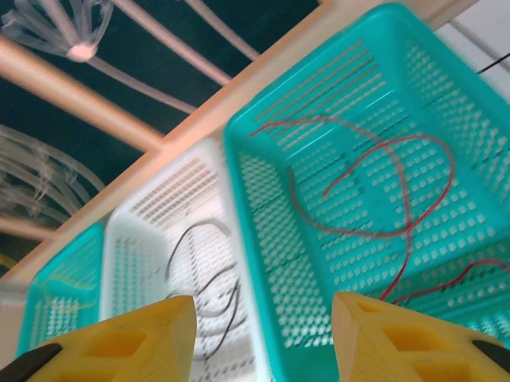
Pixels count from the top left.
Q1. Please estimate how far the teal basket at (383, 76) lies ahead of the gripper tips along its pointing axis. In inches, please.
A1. Counting only the direction the gripper points, the teal basket at (383, 76) is ahead of the jaw tips by 14.2 in.

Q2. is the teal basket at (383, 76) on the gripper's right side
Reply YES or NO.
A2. YES.

